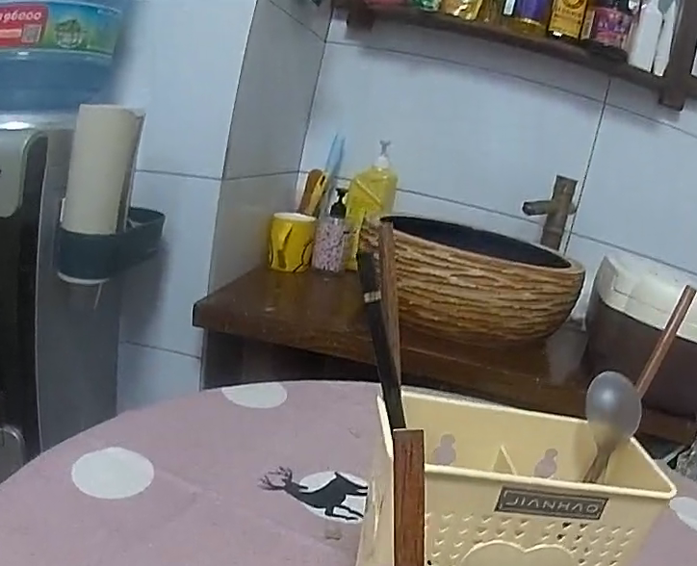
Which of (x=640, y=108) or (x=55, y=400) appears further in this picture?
(x=640, y=108)

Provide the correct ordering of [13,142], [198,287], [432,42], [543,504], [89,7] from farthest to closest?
[432,42], [198,287], [89,7], [13,142], [543,504]

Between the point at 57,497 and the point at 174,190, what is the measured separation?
2.015 feet

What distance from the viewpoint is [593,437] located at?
0.961 ft

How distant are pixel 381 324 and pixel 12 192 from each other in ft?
1.928

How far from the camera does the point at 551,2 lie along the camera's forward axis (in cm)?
103.2

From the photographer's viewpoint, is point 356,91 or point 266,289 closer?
point 266,289

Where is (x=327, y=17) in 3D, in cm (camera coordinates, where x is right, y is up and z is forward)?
(-5.5, 57.3, 117.3)

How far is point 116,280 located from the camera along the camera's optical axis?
37.10 inches

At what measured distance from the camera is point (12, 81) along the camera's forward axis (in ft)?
2.271

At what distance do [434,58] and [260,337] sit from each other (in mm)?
707

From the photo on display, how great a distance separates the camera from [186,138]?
89.5cm

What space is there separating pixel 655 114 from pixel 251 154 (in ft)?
2.670

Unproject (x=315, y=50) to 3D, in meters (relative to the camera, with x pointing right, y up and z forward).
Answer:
(-0.076, 0.487, 1.159)

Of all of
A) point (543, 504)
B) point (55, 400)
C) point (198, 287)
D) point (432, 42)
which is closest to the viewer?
point (543, 504)

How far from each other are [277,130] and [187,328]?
0.401 metres

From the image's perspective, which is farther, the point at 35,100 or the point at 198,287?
the point at 198,287

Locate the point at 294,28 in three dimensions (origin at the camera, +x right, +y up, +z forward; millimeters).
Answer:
(-105, 470, 1006)

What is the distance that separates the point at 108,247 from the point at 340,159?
0.616 m

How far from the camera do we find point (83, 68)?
756 mm

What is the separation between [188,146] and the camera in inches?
35.33

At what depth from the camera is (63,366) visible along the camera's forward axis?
818 mm

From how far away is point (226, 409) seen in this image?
558mm
